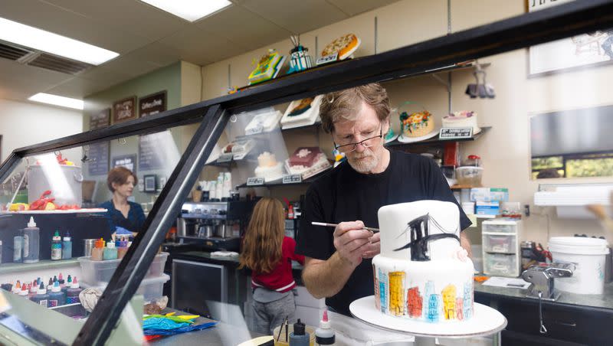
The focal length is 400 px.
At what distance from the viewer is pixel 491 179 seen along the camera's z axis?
3.01m

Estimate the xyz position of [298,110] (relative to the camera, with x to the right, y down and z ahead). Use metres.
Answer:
(-0.07, -0.58, 3.65)

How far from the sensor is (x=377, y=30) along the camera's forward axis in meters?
3.72

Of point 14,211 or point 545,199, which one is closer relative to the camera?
point 14,211

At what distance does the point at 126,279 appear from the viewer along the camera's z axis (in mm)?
778

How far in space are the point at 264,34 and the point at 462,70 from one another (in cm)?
212

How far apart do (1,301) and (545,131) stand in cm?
319

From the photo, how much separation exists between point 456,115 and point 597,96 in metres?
0.88

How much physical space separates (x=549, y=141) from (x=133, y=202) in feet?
9.26

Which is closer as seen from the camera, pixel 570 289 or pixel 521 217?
pixel 570 289

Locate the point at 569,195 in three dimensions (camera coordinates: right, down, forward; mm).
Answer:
(1632, 140, 2449)

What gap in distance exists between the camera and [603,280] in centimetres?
219

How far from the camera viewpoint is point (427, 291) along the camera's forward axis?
841 millimetres

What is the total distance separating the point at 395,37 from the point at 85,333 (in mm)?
3484

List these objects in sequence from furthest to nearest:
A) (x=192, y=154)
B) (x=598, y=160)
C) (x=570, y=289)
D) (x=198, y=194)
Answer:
(x=198, y=194) > (x=598, y=160) > (x=570, y=289) > (x=192, y=154)

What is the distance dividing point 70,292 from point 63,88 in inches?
229

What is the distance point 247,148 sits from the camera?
2.51m

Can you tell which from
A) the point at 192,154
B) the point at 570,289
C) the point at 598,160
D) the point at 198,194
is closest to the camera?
the point at 192,154

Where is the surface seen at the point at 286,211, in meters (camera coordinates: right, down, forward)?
(-0.20, 0.39, 3.97)

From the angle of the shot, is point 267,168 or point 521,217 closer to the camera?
point 521,217

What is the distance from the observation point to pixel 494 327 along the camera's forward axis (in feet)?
2.52

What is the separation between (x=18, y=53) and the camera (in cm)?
476

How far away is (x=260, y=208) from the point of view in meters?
3.30
